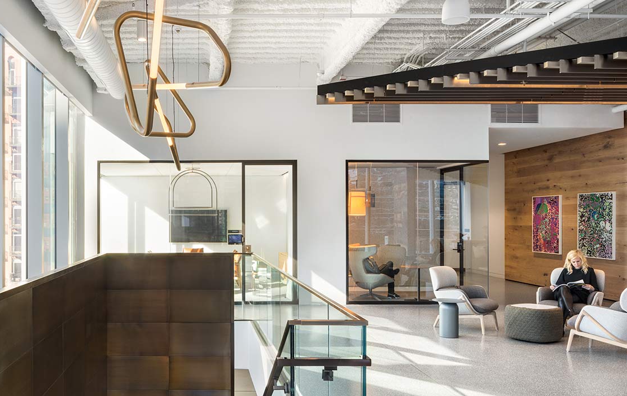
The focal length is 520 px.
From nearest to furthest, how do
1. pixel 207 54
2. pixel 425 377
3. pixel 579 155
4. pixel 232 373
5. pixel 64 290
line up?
pixel 64 290 < pixel 425 377 < pixel 232 373 < pixel 207 54 < pixel 579 155

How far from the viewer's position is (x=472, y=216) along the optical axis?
9941 mm

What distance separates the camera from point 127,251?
352 inches

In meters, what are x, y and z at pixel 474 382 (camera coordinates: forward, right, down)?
(5.42, 1.62, 1.86)

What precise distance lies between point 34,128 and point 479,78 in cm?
533

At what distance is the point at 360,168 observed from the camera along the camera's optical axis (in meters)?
9.76

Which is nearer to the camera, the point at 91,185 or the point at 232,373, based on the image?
the point at 232,373

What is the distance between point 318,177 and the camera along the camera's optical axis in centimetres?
956

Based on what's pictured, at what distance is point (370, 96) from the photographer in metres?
7.14

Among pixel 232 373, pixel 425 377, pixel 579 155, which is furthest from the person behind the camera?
pixel 579 155

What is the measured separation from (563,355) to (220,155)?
6007 millimetres

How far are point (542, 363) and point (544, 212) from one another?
24.1ft

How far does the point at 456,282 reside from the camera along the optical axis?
828 cm

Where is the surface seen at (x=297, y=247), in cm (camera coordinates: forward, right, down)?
(942, -30, 89)

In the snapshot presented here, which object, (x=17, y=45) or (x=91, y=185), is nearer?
(x=17, y=45)

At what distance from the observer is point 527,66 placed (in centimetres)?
572

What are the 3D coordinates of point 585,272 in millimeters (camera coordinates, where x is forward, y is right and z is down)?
(8082, 3992, 1108)

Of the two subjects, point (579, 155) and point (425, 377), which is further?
point (579, 155)

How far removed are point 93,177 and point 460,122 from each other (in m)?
6.71

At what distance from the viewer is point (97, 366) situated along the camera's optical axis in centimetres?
588

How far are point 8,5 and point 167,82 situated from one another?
8.73ft

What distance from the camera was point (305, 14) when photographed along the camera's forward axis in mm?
6196

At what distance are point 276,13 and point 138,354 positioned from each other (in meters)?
4.49
